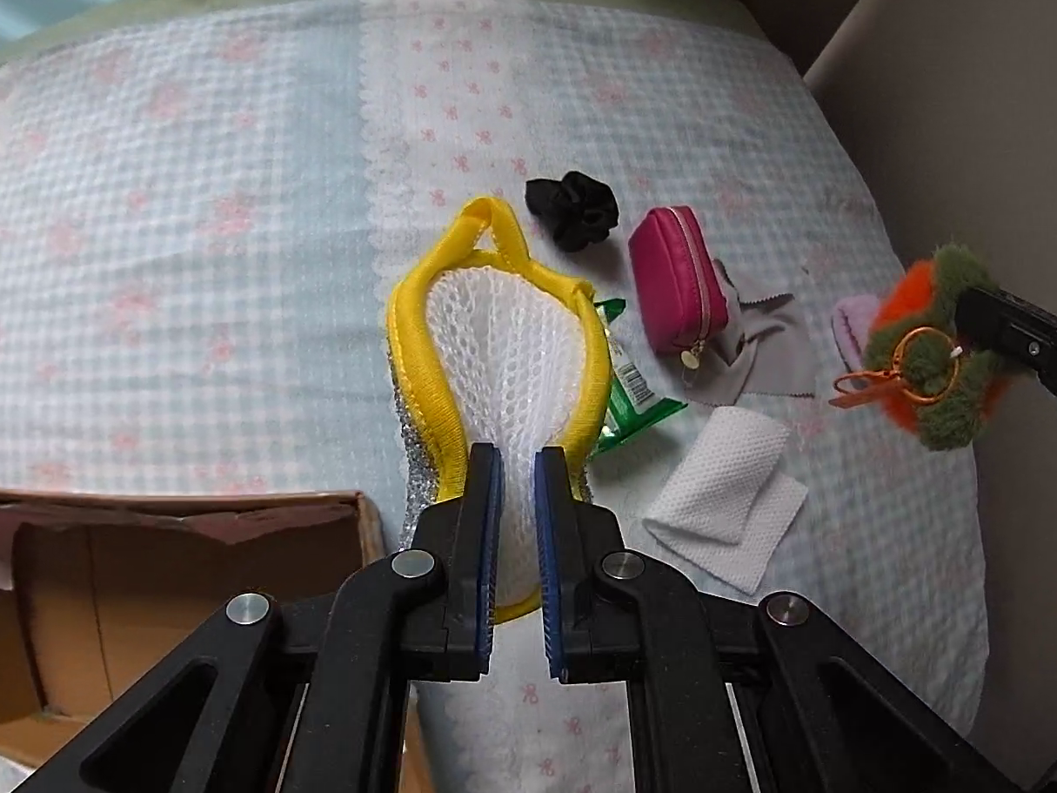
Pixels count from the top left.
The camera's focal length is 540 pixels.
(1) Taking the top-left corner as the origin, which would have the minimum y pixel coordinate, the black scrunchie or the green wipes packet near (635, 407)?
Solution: the black scrunchie
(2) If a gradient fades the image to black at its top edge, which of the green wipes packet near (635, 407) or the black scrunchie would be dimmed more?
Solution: the black scrunchie
